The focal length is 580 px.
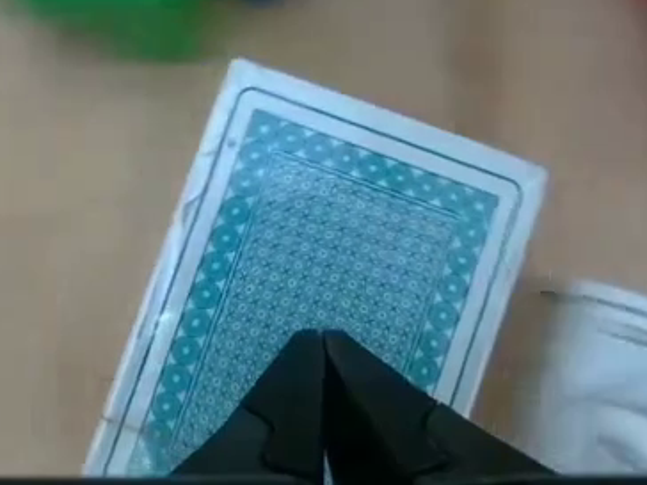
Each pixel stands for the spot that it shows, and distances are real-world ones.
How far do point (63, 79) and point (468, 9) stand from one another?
0.075 metres

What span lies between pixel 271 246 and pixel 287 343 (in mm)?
18

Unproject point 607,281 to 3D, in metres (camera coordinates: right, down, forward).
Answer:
(0.052, 0.007, 0.113)

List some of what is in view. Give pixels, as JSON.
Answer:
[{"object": "teal-backed playing card", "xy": [343, 286]}]

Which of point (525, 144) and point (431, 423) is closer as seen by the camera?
point (431, 423)

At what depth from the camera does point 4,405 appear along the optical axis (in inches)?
4.04

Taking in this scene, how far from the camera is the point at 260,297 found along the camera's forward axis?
0.104 m

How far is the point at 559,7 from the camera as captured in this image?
110 mm

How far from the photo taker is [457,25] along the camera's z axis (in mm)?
108

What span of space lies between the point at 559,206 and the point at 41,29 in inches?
3.98

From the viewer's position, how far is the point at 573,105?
111 millimetres

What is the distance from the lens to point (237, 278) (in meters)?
0.103

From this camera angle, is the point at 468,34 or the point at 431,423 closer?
the point at 431,423

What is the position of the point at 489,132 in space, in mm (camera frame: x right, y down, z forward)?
(30, -20, 110)

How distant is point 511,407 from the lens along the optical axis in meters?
0.113

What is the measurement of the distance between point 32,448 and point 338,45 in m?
0.095

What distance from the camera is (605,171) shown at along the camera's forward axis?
0.112m
